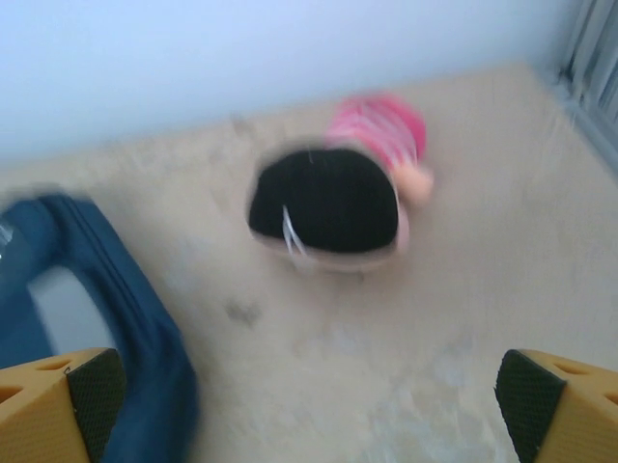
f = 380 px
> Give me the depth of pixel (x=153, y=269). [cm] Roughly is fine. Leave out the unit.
34
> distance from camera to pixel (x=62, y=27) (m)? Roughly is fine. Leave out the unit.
0.38
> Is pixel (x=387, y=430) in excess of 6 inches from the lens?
Yes
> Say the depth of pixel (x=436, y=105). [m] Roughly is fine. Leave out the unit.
0.40
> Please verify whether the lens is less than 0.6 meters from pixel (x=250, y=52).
Yes
